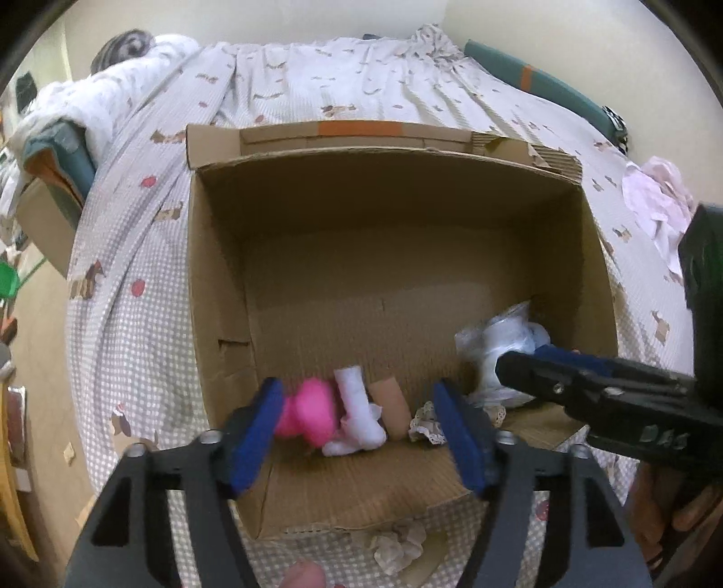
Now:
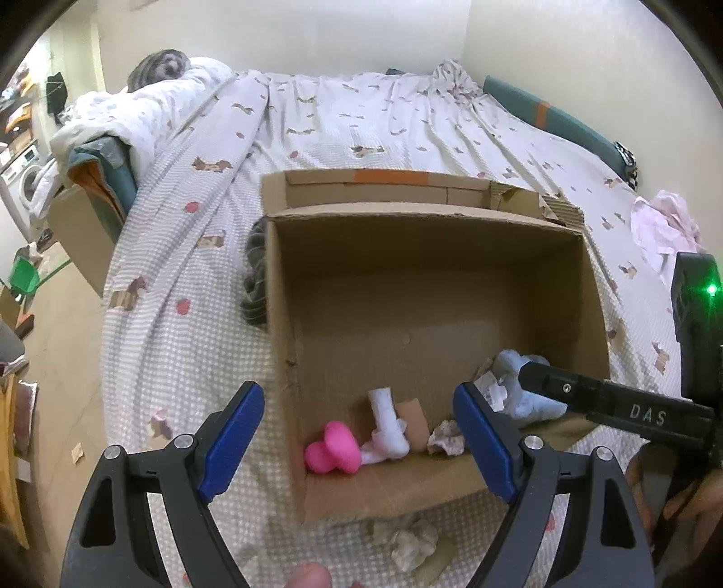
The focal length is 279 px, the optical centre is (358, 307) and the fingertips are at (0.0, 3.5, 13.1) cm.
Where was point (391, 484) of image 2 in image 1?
[364, 483]
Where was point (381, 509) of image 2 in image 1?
[351, 519]
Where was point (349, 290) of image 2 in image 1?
[309, 251]
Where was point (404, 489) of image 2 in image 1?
[379, 490]
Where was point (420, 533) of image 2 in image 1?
[405, 534]
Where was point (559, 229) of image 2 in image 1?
[555, 176]
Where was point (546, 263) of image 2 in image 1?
[539, 218]
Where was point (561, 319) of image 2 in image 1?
[559, 281]
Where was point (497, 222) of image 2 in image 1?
[482, 162]
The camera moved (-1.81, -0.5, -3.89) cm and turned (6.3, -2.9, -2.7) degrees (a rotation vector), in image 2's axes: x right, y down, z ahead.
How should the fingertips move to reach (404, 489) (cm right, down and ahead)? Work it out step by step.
Match in image 1: (379, 490)
Lens distortion: large, but it has little effect on this depth
Corrected for the turn = (379, 490) rotated by (-6.3, 2.9, 2.7) degrees = (385, 540)
Disparity in y = 540 - 489 = 51 px
Pixels from centre = 540 - 307 = 233 px
Depth = (focal length × move down - pixels from centre × move ahead) / disparity = (279 × (-0.5) - 233 × (-3.89)) / 51 = (-139.5 - (-906.37)) / 51 = 766.87 / 51 = 15.0 cm
Right of the camera ≈ 2.9 cm
Down from the camera ≈ 11.6 cm
Offset = (right, down, depth) - fingertips = (2.9, 11.6, 15.0) - (0.0, 3.5, 13.1) = (2.9, 8.1, 1.9) cm
Between the fingers? no
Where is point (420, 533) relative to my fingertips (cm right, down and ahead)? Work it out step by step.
Match in image 1: (405, 534)
Lens distortion: large, but it has little effect on this depth
Corrected for the turn = (405, 534) rotated by (-6.3, 2.9, 2.7) degrees = (413, 596)
Disparity in y = 596 - 533 = 63 px
Pixels from centre = 596 - 307 = 289 px
Depth = (focal length × move down - pixels from centre × move ahead) / disparity = (279 × (-0.5) - 289 × (-3.89)) / 63 = (-139.5 - (-1124.21)) / 63 = 984.71 / 63 = 15.6 cm
Right of the camera ≈ 4.7 cm
Down from the camera ≈ 17.1 cm
Offset = (right, down, depth) - fingertips = (4.7, 17.1, 15.6) - (0.0, 3.5, 13.1) = (4.7, 13.6, 2.5) cm
Between the fingers? no
